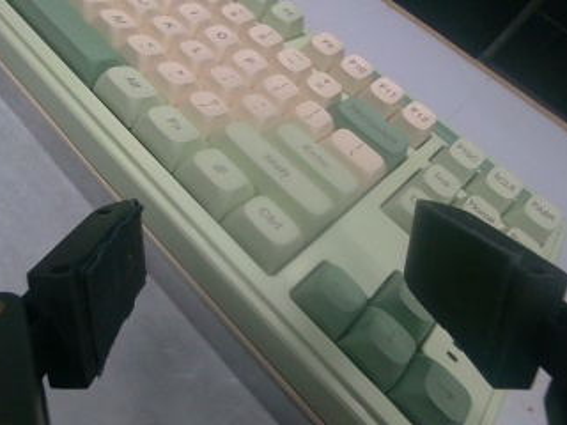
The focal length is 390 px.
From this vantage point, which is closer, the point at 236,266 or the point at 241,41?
the point at 236,266

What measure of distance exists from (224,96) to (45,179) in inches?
2.85

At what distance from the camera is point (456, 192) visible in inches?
6.31

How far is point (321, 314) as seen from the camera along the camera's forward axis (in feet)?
0.37

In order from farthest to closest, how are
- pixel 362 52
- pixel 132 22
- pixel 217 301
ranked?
pixel 362 52
pixel 132 22
pixel 217 301

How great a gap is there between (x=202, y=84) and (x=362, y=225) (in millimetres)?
83

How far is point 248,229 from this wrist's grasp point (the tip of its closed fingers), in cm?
0.9

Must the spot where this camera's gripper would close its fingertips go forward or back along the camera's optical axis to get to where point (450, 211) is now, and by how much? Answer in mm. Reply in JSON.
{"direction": "back", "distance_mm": 22}

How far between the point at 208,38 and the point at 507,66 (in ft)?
5.09

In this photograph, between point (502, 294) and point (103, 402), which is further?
point (103, 402)

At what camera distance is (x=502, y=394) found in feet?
0.35

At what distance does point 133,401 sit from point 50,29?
13.4 cm

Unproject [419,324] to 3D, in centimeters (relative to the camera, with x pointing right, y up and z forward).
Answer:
(4.0, -3.4, 12.0)

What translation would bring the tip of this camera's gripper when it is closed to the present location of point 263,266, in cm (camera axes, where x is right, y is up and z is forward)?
(-0.4, -1.0, 0.4)

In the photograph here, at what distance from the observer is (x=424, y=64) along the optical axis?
13.20 inches

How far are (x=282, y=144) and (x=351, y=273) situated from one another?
0.173ft

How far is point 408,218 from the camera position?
0.15 m

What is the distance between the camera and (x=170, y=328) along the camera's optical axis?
11.5 centimetres

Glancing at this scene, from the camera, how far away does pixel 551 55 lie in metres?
1.34

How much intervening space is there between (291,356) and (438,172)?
0.10m

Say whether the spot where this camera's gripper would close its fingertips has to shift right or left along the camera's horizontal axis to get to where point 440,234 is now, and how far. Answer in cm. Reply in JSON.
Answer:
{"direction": "right", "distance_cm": 3.6}

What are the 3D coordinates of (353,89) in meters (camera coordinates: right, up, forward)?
(0.033, 0.058, 0.186)

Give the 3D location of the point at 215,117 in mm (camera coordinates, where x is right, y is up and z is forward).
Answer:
(-25, 34, 137)

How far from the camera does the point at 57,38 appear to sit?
136 millimetres

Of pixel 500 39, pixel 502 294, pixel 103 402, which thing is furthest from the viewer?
pixel 500 39

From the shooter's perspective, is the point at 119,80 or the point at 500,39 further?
the point at 500,39

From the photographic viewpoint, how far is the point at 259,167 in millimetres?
130
